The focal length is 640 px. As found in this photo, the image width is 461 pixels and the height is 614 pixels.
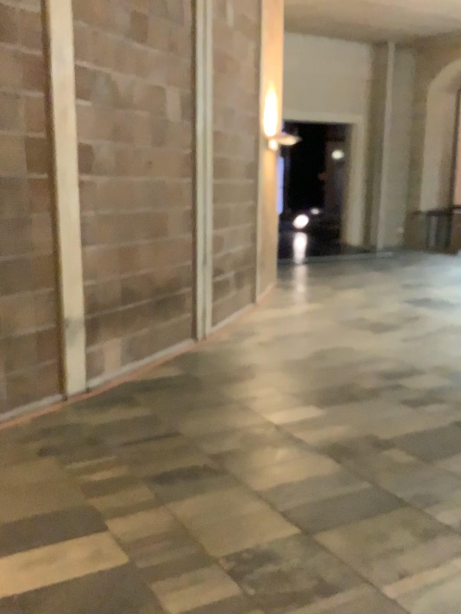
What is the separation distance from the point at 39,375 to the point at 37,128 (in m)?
1.62

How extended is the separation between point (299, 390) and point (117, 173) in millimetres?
2126

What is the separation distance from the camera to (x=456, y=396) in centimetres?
471

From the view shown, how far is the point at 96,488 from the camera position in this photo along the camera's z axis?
10.6ft

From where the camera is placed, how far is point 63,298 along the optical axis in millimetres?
4482

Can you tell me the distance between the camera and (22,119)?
4.02m

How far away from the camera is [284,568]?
258 centimetres

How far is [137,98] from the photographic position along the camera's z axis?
495 centimetres

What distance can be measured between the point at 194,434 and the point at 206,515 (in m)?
1.00

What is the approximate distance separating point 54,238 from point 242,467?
6.64 feet

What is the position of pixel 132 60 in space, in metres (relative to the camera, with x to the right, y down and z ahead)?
(-0.74, -1.85, 4.85)

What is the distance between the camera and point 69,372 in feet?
15.1

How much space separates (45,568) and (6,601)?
0.22 meters

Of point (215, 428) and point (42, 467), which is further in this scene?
point (215, 428)

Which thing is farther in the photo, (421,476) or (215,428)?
(215,428)

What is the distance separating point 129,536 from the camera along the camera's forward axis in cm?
281

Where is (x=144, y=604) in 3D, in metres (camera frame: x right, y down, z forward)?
(-0.32, 1.10, 2.34)

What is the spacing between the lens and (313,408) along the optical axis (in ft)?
14.6

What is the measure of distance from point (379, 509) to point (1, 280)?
260 centimetres

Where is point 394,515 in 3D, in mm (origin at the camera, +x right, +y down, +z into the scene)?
(768, 978, 3005)
